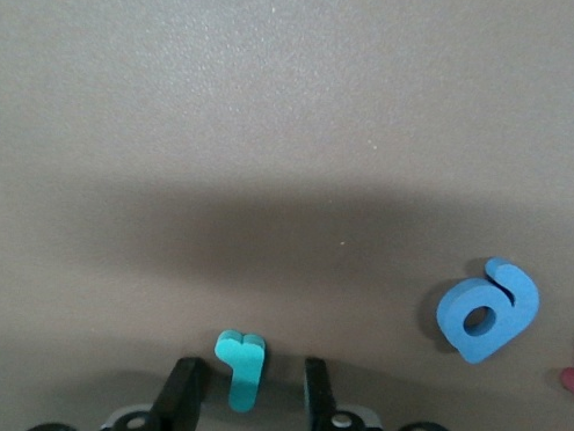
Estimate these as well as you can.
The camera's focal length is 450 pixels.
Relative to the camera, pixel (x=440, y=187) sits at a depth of 6 inches.
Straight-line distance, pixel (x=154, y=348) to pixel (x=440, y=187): 4 inches.
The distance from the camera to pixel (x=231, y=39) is 5 inches.
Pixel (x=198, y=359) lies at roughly 6 inches from the camera.
